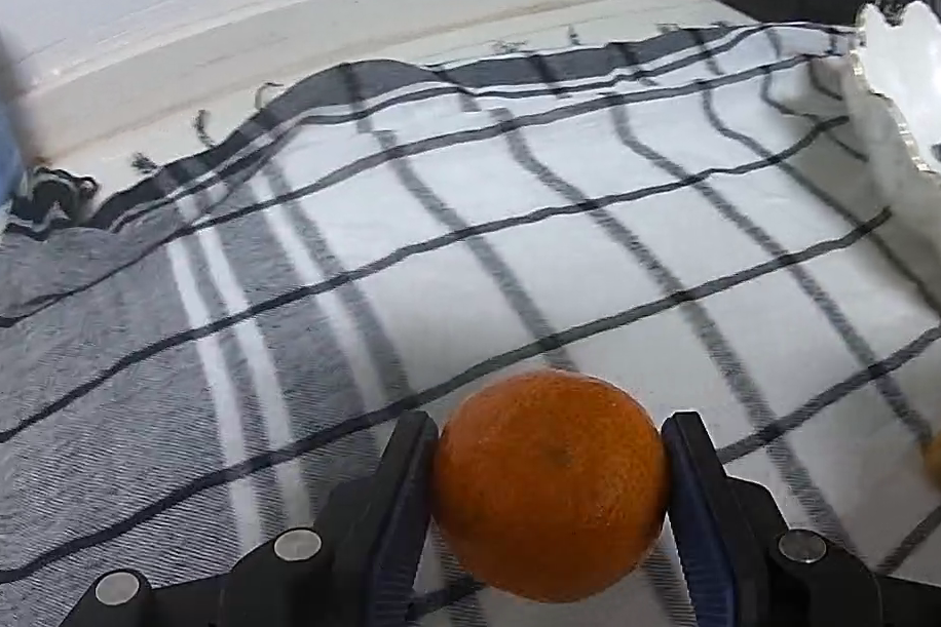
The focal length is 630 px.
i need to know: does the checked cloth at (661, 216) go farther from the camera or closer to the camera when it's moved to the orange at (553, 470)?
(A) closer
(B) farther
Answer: (A)
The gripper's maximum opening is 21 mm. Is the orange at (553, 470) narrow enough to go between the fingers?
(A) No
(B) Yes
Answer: (A)
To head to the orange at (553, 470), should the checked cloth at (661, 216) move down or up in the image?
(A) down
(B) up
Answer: (A)
